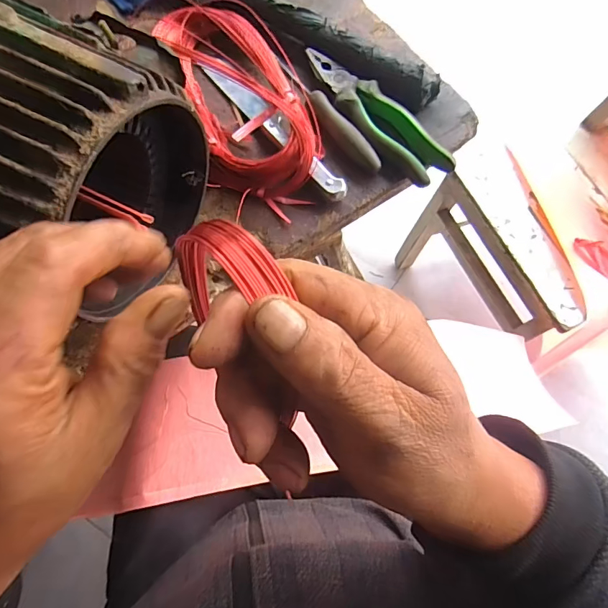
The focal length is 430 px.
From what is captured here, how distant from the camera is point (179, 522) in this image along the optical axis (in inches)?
17.57

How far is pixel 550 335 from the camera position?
1.023 metres

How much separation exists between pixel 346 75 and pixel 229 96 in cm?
12.3

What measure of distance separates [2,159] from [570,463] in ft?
1.079

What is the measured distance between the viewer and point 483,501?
0.580ft

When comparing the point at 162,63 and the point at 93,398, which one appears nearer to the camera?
the point at 93,398

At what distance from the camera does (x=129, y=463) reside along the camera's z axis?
46.9 centimetres

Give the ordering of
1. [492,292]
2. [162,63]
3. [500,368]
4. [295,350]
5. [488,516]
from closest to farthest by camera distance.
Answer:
1. [295,350]
2. [488,516]
3. [162,63]
4. [500,368]
5. [492,292]

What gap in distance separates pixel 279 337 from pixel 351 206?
30.0 cm

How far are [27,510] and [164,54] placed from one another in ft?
1.138

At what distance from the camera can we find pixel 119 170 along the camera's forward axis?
13.87 inches

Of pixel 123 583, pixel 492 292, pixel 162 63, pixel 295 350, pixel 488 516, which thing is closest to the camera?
pixel 295 350

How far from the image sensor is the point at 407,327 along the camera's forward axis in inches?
6.31

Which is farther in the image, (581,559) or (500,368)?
(500,368)

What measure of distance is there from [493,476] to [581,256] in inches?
24.79

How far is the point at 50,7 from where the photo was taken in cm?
49.3

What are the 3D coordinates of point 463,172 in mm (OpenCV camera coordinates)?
(266, -219, 724)

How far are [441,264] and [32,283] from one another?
112.7 cm

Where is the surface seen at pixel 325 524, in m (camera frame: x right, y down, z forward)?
(0.020, 0.197, 0.388)

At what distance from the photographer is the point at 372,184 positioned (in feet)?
1.397

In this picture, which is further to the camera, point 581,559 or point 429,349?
point 581,559

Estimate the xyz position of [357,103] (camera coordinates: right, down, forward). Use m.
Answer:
(0.054, -0.201, 0.435)

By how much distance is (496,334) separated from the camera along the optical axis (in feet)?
2.296
